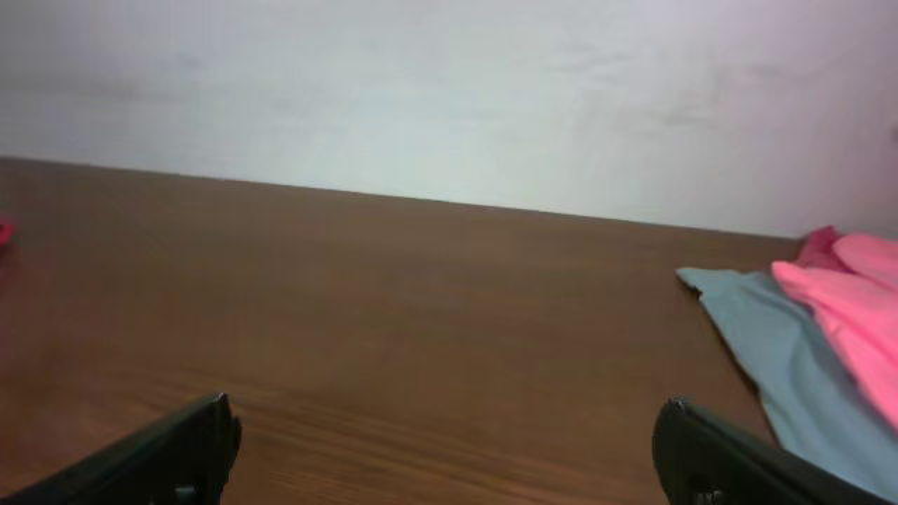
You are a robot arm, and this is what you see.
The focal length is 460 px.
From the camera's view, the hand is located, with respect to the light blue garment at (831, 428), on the left.
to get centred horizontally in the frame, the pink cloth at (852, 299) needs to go left.
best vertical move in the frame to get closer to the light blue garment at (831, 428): down
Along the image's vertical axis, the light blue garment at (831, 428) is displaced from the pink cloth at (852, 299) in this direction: down.
